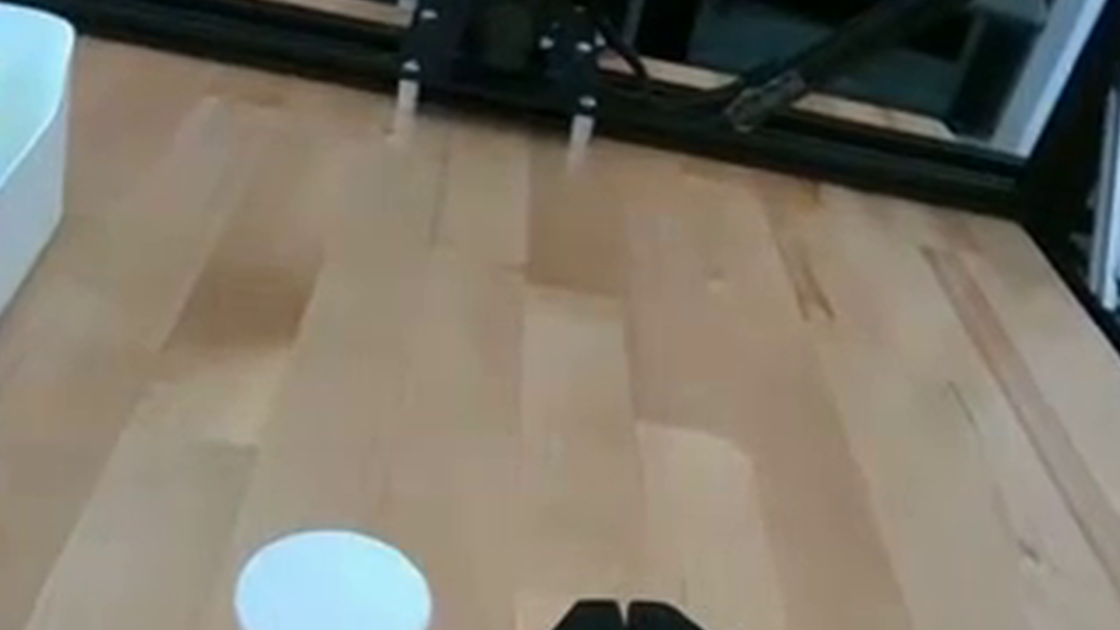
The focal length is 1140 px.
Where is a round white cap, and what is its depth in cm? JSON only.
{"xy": [337, 603], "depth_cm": 26.1}
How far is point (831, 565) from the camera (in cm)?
41.7
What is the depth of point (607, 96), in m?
0.707
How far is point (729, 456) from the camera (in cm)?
46.0
